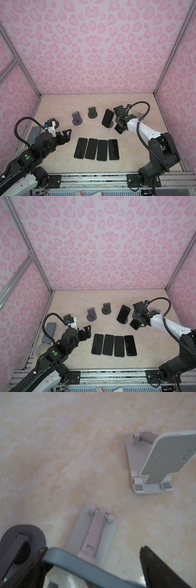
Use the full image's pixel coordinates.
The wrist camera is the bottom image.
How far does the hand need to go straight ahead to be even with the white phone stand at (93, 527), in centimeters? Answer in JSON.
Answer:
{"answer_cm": 5.2}
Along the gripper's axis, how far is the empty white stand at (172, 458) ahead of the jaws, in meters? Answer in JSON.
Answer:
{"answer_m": 0.087}
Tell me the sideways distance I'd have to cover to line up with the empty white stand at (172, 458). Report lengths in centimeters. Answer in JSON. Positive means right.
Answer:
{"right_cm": 10.7}
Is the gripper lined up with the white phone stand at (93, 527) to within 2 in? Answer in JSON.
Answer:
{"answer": true}
